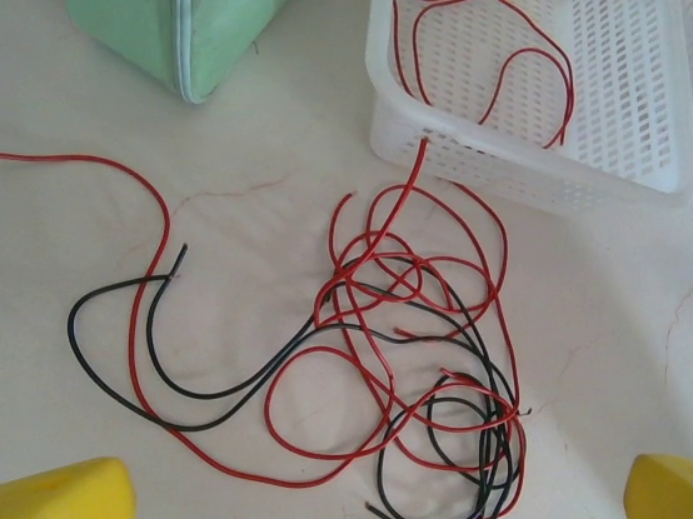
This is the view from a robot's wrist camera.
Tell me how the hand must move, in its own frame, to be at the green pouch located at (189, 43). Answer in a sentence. The gripper should go 10.4 cm left, 8.3 cm up and 23.8 cm forward.
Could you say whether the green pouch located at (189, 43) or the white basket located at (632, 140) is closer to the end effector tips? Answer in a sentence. Of the white basket located at (632, 140) and the green pouch located at (189, 43), the fingertips are closer to the green pouch.
